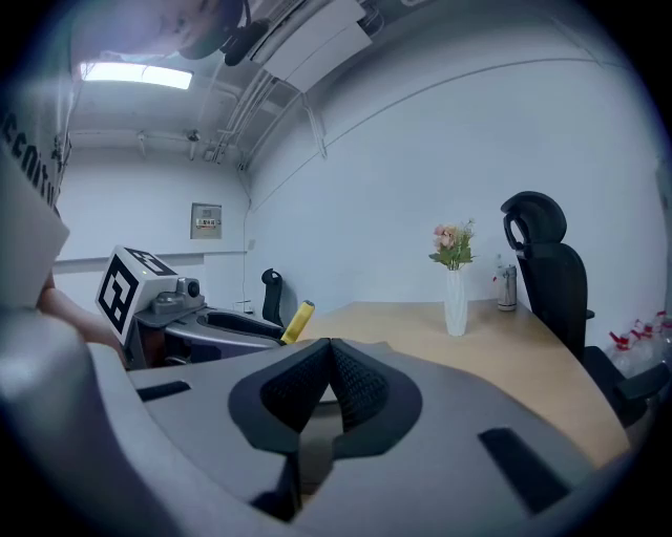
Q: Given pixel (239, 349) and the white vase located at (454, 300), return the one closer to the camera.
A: Pixel (239, 349).
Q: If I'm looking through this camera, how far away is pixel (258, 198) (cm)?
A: 224.2 cm.
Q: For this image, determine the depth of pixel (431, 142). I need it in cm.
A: 74.9 cm.
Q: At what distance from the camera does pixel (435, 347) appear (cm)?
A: 38.2 cm.
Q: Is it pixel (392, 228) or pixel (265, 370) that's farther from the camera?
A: Pixel (392, 228).
